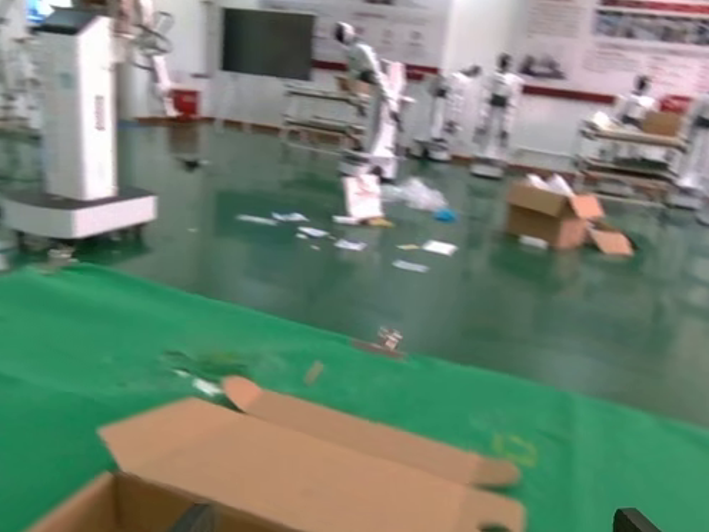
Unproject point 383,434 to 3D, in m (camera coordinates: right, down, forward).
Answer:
(0.030, 0.168, 0.555)

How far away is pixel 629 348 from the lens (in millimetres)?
2640

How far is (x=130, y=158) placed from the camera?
5.25m

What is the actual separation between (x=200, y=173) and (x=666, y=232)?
162.12 inches

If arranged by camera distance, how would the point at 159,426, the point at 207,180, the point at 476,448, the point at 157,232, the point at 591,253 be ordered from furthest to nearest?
1. the point at 207,180
2. the point at 591,253
3. the point at 157,232
4. the point at 476,448
5. the point at 159,426

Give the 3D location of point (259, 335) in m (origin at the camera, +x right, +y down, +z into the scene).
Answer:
(-0.122, 0.090, 0.731)

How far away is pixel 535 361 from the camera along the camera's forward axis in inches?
95.19

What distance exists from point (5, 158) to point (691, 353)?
16.893 feet

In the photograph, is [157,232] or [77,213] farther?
[157,232]

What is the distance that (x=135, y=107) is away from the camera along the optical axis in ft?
20.62

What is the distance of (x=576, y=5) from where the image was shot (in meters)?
5.62

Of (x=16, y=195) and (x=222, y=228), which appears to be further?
(x=222, y=228)

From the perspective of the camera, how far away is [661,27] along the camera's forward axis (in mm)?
5379

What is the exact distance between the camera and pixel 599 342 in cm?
267.7

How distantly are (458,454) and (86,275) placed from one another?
0.62 metres

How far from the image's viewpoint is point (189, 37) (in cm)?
678.6

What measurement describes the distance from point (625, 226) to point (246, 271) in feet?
11.32

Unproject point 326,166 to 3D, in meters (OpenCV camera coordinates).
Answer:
(-0.284, -1.032, 5.891)

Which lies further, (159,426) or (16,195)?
(16,195)

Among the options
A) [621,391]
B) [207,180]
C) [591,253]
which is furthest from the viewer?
[207,180]

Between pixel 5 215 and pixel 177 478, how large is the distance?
300.1cm

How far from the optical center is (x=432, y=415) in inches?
23.50

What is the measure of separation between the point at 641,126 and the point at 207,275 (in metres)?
4.59
